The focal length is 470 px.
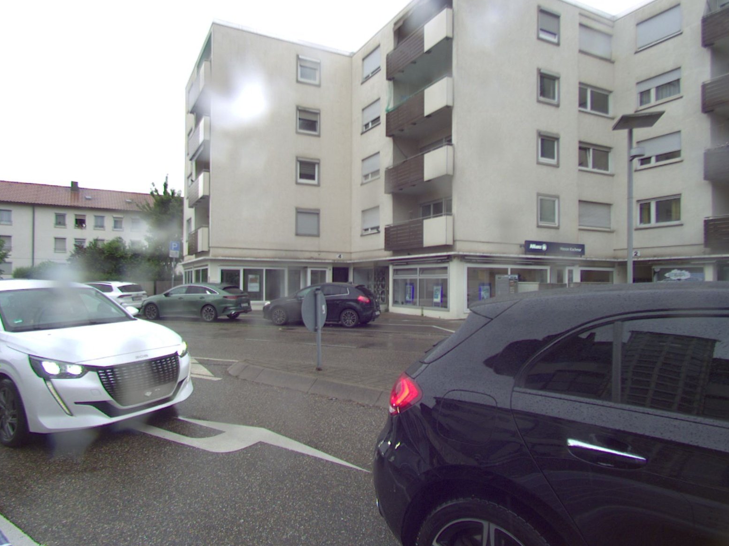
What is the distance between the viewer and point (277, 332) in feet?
47.1

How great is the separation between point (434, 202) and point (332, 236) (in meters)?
6.46

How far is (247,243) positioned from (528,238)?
1350 cm

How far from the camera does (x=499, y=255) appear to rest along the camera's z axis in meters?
19.7

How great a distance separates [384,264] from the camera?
24.3 metres

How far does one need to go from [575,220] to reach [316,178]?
16.0 m

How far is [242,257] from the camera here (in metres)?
23.9

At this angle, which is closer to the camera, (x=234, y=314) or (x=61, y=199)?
(x=234, y=314)

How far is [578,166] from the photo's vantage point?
74.9 feet

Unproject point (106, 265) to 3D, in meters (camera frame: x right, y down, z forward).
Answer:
(-19.82, -0.52, 34.88)

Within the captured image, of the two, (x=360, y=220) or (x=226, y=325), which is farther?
(x=360, y=220)

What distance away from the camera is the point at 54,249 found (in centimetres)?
4860

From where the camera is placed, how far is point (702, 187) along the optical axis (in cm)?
2074

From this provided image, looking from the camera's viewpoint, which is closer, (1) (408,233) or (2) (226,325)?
(2) (226,325)

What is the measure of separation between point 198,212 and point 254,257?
5810 mm

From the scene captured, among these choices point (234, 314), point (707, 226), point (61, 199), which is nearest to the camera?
point (234, 314)

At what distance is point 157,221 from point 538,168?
27926 mm

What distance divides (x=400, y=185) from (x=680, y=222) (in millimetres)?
12346

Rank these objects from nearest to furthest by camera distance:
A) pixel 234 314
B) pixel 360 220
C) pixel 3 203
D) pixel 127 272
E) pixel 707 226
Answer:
pixel 234 314 → pixel 707 226 → pixel 360 220 → pixel 127 272 → pixel 3 203

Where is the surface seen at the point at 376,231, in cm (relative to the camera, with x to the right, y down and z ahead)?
(63, -209, 2463)

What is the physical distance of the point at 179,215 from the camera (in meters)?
35.8

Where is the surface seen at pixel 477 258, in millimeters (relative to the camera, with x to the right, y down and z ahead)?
(4563, -553, 19344)

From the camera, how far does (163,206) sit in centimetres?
3705
